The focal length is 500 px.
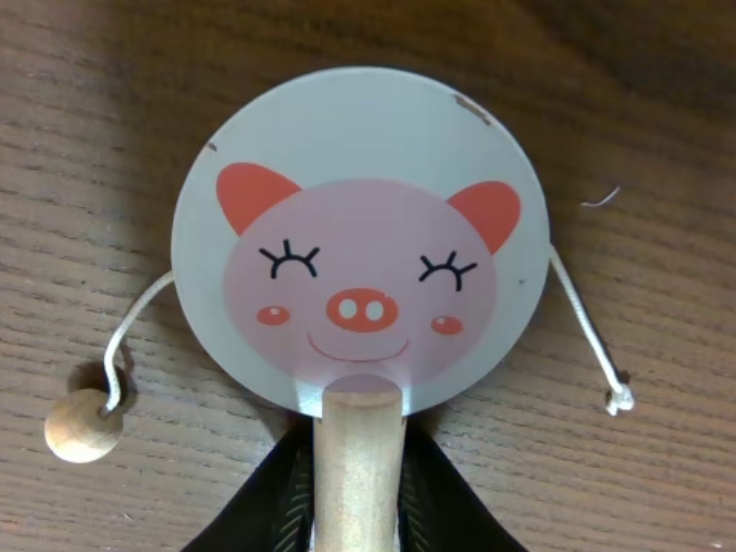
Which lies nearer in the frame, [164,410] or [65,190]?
[65,190]

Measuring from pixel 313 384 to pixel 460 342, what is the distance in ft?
0.080

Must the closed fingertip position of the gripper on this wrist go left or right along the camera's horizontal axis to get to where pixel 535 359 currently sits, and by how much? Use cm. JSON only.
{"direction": "right", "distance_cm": 3.3}

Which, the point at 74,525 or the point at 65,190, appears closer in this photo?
the point at 65,190

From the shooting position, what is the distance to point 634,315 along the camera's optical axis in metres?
0.083

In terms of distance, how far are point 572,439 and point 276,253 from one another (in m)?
0.068

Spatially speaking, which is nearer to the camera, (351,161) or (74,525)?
(351,161)

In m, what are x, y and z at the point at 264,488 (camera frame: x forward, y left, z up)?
(0.072, 0.015, -0.031)

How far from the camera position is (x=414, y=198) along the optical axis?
0.067m

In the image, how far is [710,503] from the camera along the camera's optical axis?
0.108 m

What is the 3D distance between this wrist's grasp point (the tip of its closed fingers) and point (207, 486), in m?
0.030

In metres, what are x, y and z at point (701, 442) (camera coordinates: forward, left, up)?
(0.099, -0.065, -0.032)

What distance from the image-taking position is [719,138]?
0.229 feet

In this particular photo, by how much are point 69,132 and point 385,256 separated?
1.82 inches

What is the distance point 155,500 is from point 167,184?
0.069 metres

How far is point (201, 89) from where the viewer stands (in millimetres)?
64

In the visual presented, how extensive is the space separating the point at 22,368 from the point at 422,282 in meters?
0.071

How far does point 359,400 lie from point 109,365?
0.043m

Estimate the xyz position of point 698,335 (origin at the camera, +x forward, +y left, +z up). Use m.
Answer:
(0.086, -0.056, -0.010)

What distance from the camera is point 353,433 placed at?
0.262 feet

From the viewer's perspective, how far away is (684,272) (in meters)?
0.080

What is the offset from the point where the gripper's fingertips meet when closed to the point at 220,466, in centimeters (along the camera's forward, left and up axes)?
(0.2, 2.5, -0.4)

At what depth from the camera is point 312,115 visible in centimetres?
6.3

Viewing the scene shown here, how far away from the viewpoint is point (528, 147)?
69 millimetres

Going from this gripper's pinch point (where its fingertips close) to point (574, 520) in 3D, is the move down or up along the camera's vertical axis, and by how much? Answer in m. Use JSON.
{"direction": "down", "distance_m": 0.019}
